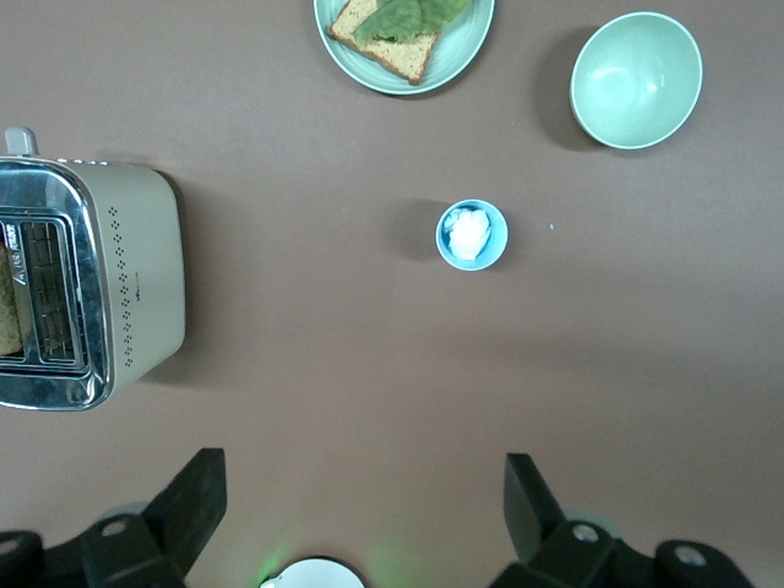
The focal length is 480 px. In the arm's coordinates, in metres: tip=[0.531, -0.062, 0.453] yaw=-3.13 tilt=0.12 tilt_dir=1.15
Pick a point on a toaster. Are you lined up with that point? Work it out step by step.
Toaster: pixel (91, 244)
Spot straight below the gripper: (405, 278)
Error right in the picture: about -0.289 m
Error up in the picture: about 0.063 m
Picture right, in the arm's axes = (cos(yaw), sin(yaw)) = (cos(-3.13), sin(-3.13)) = (-1.000, -0.012)
Picture up, in the arm's axes = (-sin(yaw), cos(yaw)) = (0.012, -1.000)
Move = error right * picture right + error up * picture up = -0.289 * (-1.000, -0.012) + 0.063 * (0.012, -1.000) = (0.290, -0.060) m
New position = tip + move = (0.531, -0.062) + (0.290, -0.060) = (0.821, -0.122) m
Length of the move = sqrt(0.290^2 + (-0.060)^2) = 0.296 m
Lined up (within 0.02 m)? 0.296 >= 0.02, so no
